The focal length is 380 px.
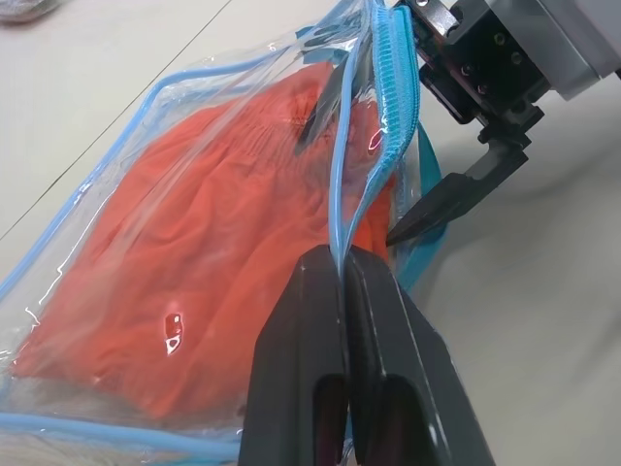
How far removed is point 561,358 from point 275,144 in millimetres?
151

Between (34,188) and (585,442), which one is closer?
(585,442)

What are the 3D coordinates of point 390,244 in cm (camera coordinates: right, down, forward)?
(3.6, 0.5, 17.0)

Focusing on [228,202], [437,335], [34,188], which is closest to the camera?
[437,335]

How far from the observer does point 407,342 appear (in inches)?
2.45

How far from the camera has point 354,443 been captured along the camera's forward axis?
6.5 cm

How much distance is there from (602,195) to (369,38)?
15.4 cm

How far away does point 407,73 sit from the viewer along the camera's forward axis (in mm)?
111

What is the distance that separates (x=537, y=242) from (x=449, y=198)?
0.057 meters

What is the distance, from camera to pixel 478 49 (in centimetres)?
14.3

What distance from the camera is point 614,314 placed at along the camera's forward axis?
159mm

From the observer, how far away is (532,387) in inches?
5.80

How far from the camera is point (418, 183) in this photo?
191mm

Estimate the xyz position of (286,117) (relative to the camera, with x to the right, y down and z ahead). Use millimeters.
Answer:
(-11, -54, 178)

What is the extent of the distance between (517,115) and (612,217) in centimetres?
8.5

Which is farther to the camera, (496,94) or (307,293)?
(496,94)

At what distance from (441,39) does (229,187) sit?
10.6 cm

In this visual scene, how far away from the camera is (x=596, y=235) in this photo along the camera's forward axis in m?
0.180

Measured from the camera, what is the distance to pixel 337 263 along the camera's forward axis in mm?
80

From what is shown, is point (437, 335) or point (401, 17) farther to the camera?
point (401, 17)

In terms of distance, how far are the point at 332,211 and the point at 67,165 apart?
0.978 feet

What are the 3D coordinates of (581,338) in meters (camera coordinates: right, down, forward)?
(0.113, 0.044, 0.156)

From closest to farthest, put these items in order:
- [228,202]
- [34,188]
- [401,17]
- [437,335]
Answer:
[437,335]
[401,17]
[228,202]
[34,188]
